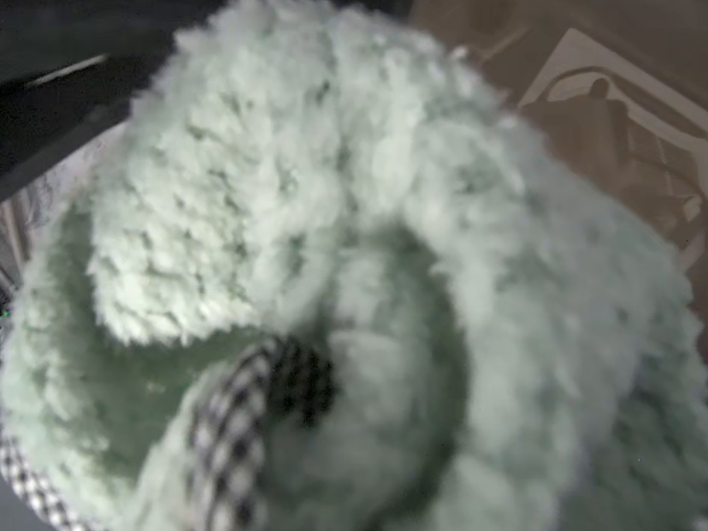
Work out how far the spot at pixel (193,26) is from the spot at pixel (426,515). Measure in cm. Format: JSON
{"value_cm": 7.3}
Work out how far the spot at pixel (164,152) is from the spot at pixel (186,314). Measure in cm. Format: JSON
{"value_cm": 2.5}
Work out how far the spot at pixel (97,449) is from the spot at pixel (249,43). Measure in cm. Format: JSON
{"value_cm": 6.6}
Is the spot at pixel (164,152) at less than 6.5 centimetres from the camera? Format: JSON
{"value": false}
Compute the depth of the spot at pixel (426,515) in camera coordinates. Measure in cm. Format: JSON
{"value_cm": 7.0}
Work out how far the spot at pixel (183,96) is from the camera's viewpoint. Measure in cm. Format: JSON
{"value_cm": 8.0}
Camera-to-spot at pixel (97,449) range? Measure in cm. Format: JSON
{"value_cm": 8.9}
